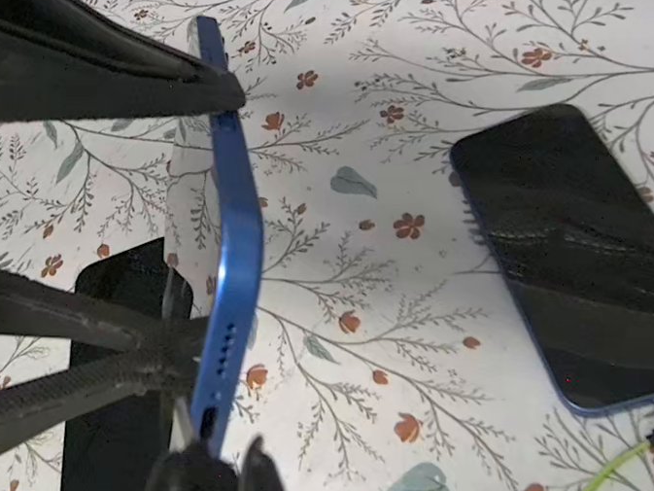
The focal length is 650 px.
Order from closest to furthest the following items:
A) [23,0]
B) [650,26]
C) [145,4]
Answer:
[23,0] → [650,26] → [145,4]

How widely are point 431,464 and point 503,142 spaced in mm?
163

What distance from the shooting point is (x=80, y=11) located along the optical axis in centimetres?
13.9

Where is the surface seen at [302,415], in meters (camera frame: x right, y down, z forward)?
(-0.015, 0.072, 0.330)

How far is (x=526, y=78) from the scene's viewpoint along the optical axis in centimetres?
40.8

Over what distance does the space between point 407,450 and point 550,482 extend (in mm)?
55

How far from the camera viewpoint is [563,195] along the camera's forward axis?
34.7cm

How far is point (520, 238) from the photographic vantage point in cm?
34.2

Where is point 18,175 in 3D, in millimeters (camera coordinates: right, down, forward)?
(-245, -51, 487)

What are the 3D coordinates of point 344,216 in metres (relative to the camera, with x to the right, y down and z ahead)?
(0.007, -0.018, 0.386)

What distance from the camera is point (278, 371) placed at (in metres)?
0.34

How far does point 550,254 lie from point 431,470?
0.355ft

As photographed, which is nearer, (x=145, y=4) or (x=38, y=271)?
(x=38, y=271)

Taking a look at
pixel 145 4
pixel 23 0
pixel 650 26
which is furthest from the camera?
pixel 145 4

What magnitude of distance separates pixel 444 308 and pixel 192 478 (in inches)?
10.41

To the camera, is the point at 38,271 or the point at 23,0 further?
the point at 38,271

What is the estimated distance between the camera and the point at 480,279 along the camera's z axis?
34.5 centimetres

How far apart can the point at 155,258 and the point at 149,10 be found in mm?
281

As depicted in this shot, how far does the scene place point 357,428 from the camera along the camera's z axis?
0.32 meters

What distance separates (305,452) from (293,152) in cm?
17.8

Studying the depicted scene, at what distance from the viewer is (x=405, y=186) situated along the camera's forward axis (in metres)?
0.39

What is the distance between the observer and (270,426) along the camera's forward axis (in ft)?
1.08
